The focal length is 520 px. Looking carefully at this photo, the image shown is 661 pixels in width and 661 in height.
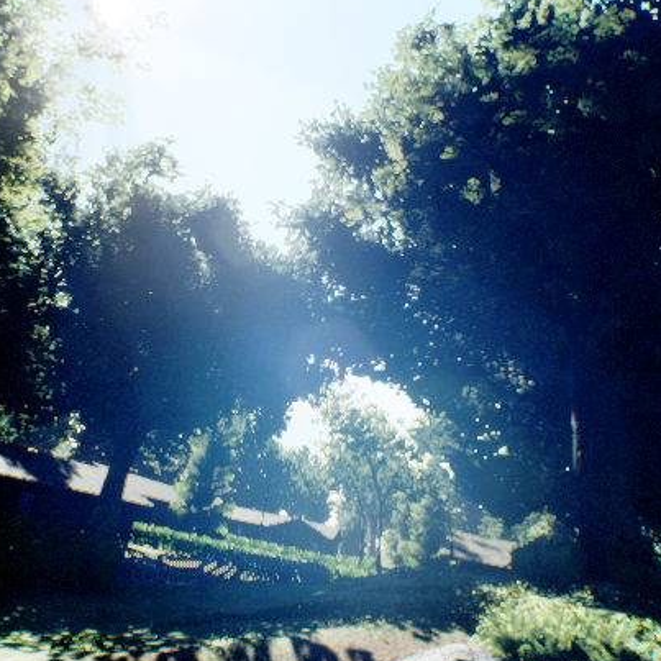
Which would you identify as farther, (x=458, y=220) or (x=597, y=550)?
(x=458, y=220)

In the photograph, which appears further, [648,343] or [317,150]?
[317,150]

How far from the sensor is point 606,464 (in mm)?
26005

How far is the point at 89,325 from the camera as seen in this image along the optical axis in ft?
120

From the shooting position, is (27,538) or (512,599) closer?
(512,599)

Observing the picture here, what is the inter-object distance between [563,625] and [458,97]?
22.5 m

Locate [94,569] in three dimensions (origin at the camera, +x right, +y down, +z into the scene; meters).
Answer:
(-9.72, 9.64, 21.43)

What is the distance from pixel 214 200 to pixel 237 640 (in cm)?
3117

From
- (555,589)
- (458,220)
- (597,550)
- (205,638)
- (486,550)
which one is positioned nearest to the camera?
(205,638)

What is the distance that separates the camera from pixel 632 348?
27.3m

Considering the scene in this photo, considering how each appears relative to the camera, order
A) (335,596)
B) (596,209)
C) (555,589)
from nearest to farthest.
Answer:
(555,589) < (335,596) < (596,209)

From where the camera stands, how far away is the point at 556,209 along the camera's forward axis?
25.0m

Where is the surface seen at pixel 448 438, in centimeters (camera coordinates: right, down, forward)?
(871, 798, 4182)

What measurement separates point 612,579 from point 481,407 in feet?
50.3

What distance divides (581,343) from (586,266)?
339 centimetres

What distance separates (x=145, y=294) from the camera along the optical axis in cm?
3582

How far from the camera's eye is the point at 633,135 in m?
20.6

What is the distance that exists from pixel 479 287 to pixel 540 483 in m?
19.7

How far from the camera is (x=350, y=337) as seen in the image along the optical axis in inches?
1141

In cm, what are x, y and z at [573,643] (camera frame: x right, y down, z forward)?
(428, 556, 1041)

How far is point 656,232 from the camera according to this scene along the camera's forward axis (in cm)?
2534

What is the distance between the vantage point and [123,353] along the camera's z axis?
116 feet

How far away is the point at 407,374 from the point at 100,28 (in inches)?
810
